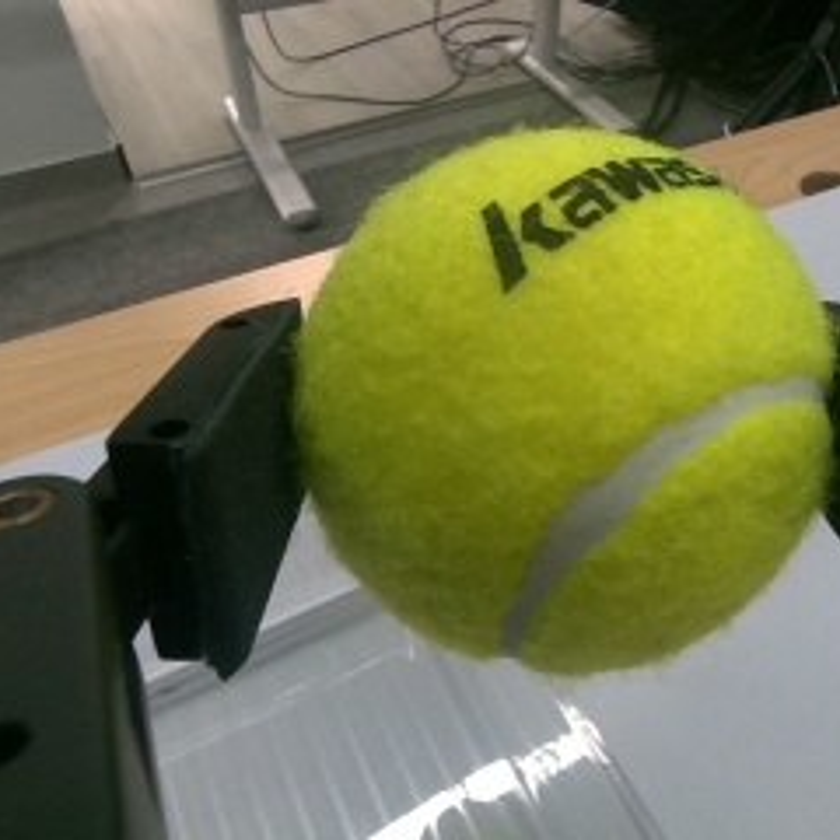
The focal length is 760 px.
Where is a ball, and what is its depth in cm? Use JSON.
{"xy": [561, 397], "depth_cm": 6.2}
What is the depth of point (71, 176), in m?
1.535
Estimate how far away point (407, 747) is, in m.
0.230
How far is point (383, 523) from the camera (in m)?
0.071
